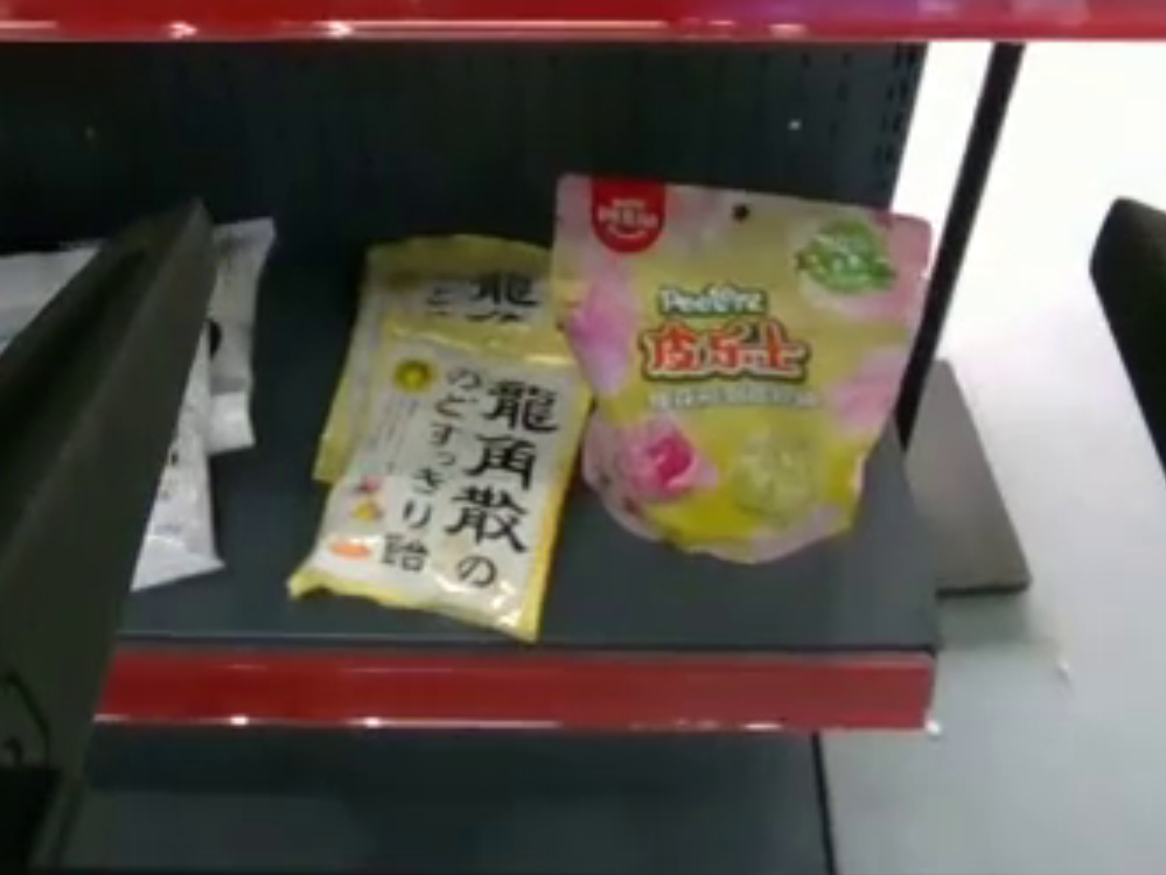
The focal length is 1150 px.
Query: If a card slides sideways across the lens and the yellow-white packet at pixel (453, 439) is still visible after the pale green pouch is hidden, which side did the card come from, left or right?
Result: Right
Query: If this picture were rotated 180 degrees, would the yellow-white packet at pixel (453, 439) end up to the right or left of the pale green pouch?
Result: Right
